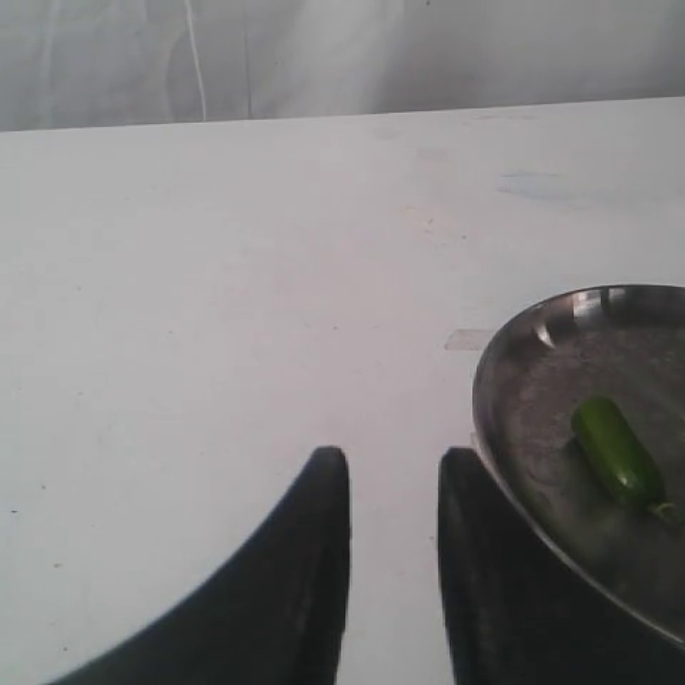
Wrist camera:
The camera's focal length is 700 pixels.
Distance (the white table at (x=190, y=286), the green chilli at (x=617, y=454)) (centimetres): 27.6
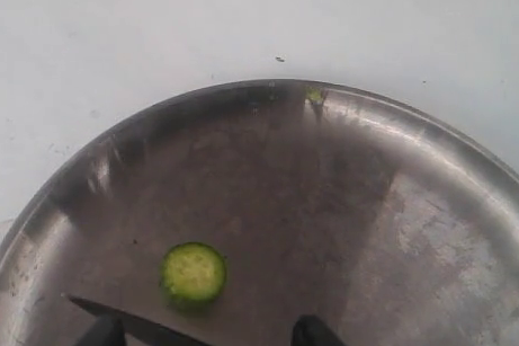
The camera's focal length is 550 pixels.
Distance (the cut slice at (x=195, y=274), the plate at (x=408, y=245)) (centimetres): 9.9
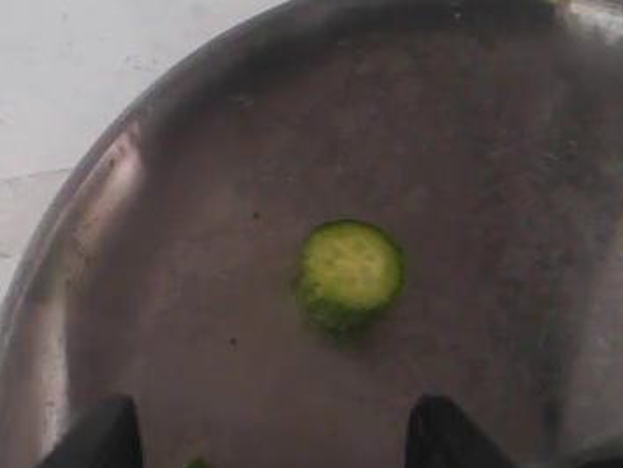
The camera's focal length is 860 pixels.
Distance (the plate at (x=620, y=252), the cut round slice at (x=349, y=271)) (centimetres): 7.8
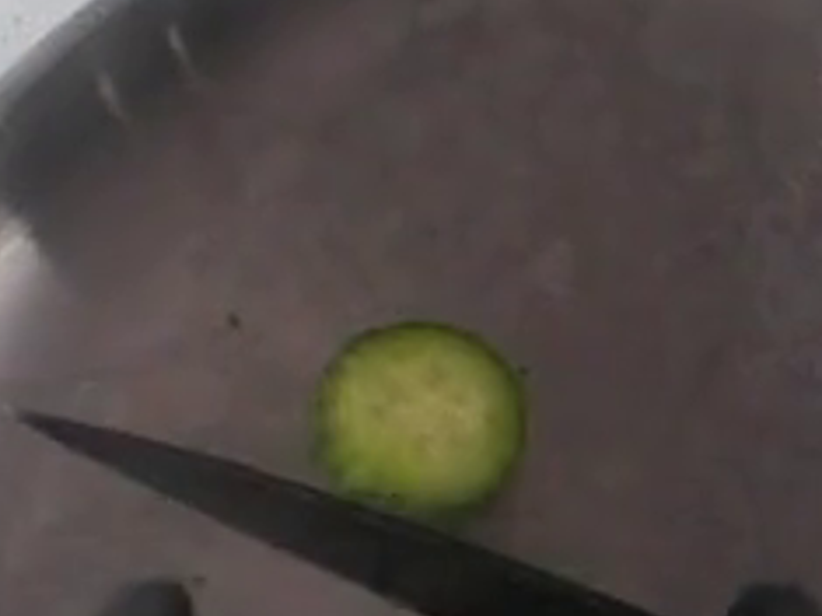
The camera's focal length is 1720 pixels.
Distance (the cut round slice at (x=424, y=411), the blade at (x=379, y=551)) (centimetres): 2.0
